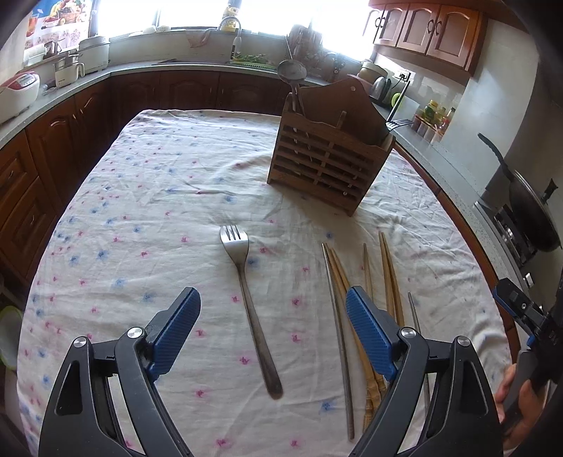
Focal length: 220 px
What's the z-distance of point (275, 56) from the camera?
123.0 cm.

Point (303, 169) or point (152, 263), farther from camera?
Point (303, 169).

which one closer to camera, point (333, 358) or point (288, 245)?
Point (333, 358).

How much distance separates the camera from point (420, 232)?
33.8 cm.

